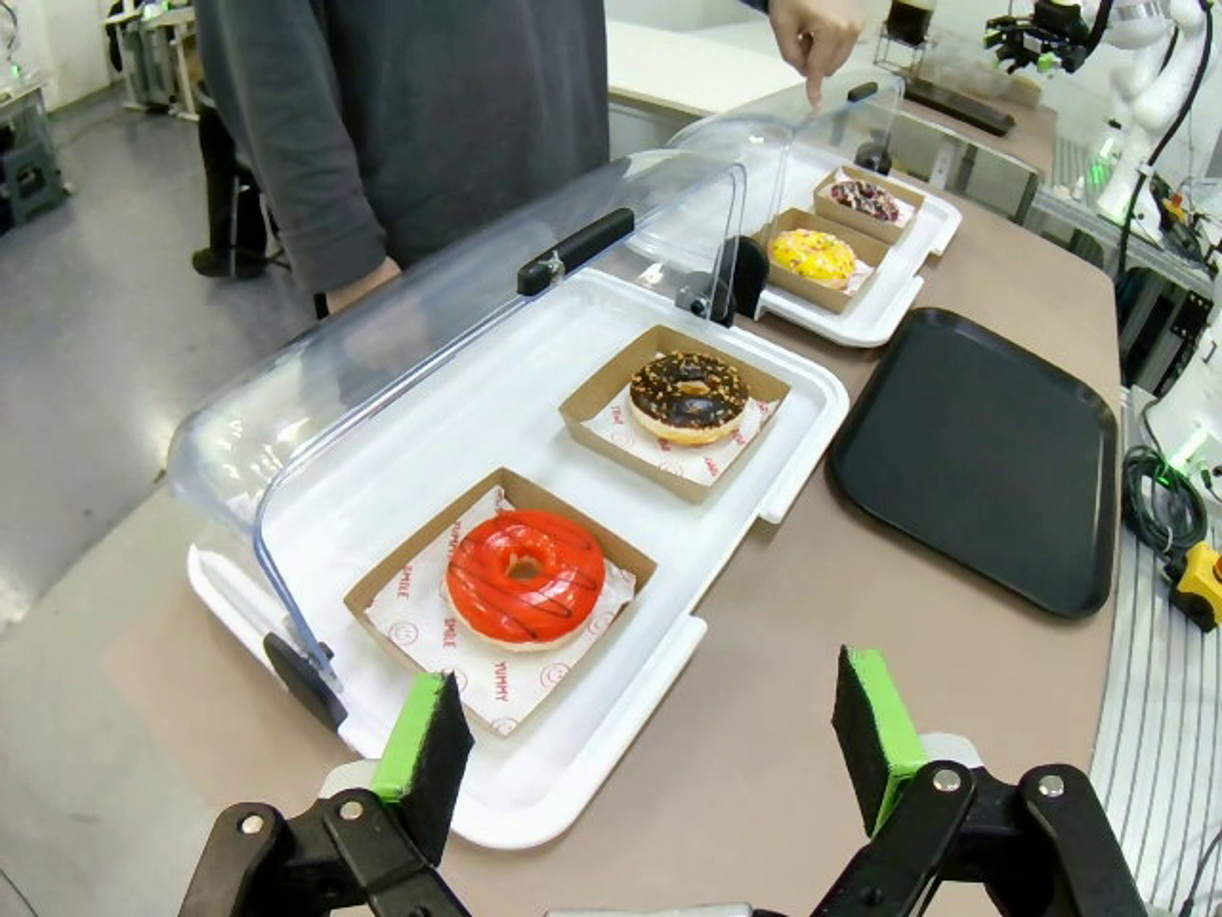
* **the red donut at x=524, y=577 - width:** 89 millimetres
* **3D distance between the yellow donut at x=816, y=256 and the red donut at x=524, y=577:** 486 millimetres
* **distance camera to the black tray at x=974, y=447:** 564 millimetres
